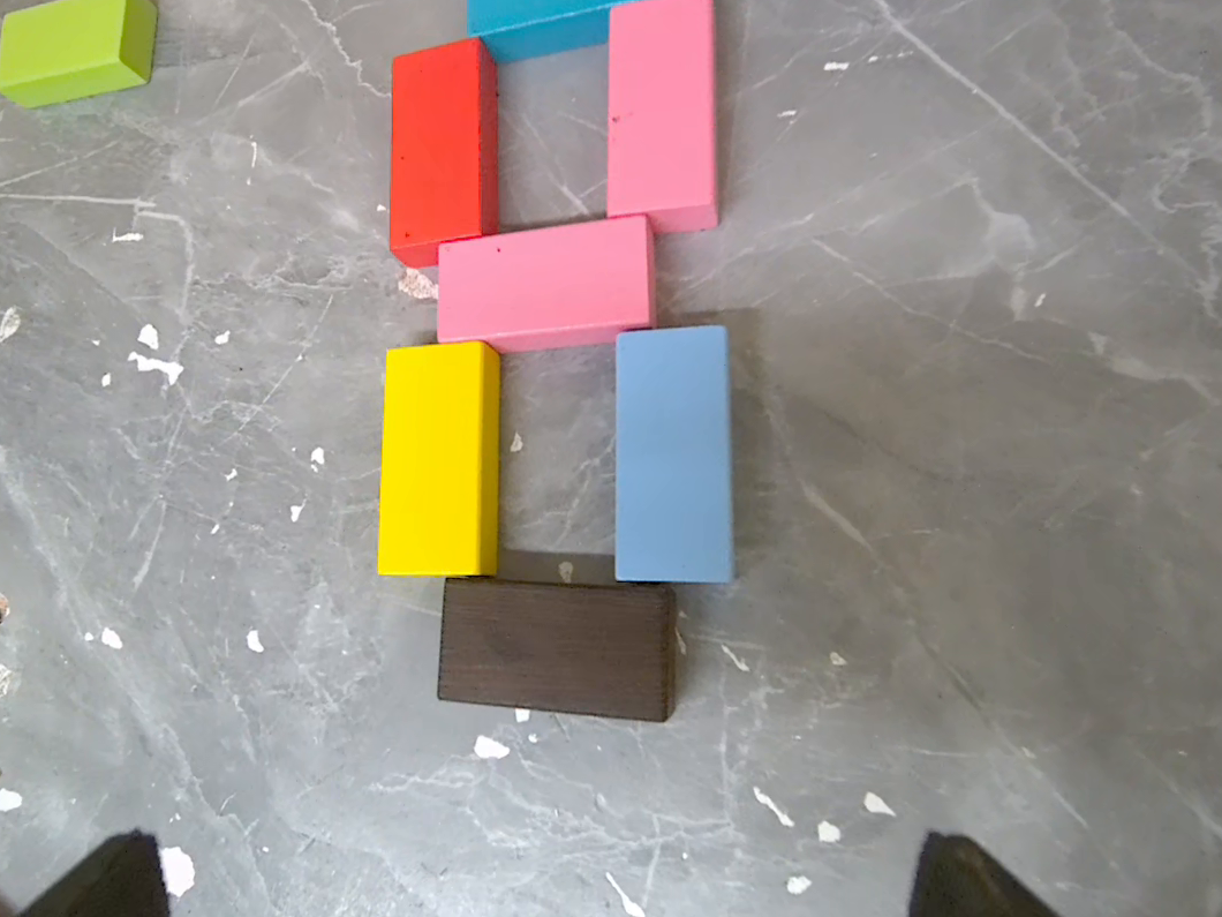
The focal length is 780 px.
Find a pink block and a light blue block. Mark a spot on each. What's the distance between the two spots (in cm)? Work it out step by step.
Pink block: at (664, 111), depth ≈ 21.1 cm
Light blue block: at (673, 452), depth ≈ 19.4 cm
Difference in the image plane ≈ 8.6 cm
Depth difference = 21.1 - 19.4 = 1.7 cm
Distance = √(difference in the image plane² + depth difference²) = √(8.6² + 1.7²) = 8.8 cm
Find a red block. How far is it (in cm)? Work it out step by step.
Pixel: (444, 147)
Edges: (444, 45), (444, 242)
Apparent span = 242 - 45 = 197 px
Physical span ≈ 5.8 cm
Distance = focal length · physical span / apparent span = 780 · 5.8 / 197 = 23.0 cm
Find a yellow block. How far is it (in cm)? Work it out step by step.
Pixel: (439, 457)
Edges: (382, 458), (501, 460)
Apparent span = √((501 - 382)² + (460 - 458)²) = 119 px
Physical span ≈ 3.3 cm
Distance = focal length · physical span / apparent span = 780 · 3.3 / 119 = 21.6 cm
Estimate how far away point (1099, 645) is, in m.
0.174
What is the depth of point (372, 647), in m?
0.224
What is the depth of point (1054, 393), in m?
0.185
